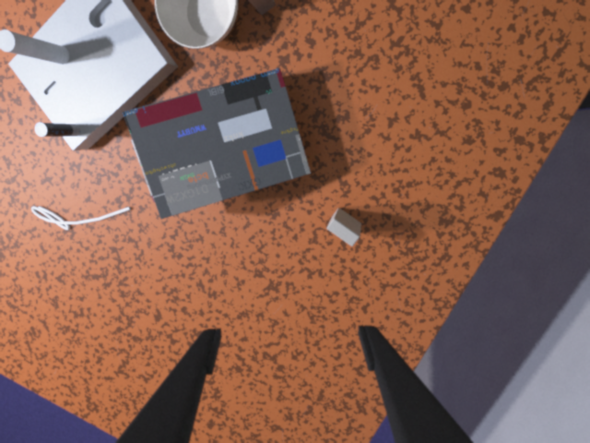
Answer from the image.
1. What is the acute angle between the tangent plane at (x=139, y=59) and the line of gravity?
90 deg.
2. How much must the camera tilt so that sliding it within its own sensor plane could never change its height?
16 deg.
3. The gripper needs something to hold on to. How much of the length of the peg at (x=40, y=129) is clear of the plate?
5.0 centimetres.
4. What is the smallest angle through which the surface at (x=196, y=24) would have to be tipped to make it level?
1 deg.
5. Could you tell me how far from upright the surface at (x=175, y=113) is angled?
71 deg.
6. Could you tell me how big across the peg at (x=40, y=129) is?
1.4 centimetres.
